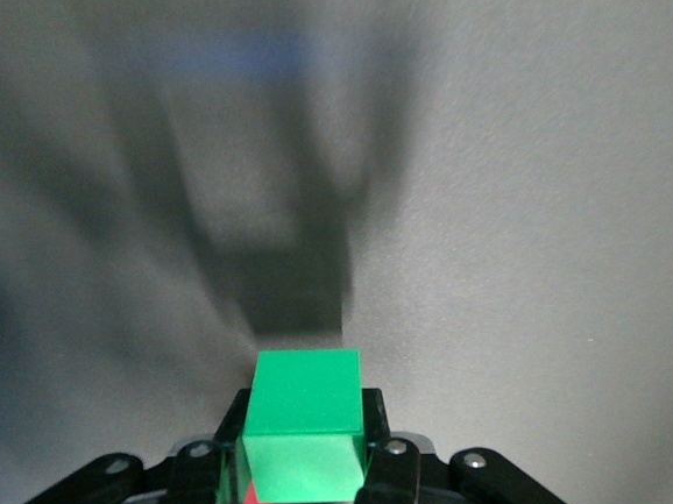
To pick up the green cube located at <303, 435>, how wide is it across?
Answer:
3.4 cm.
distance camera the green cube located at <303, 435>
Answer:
12.8 cm.
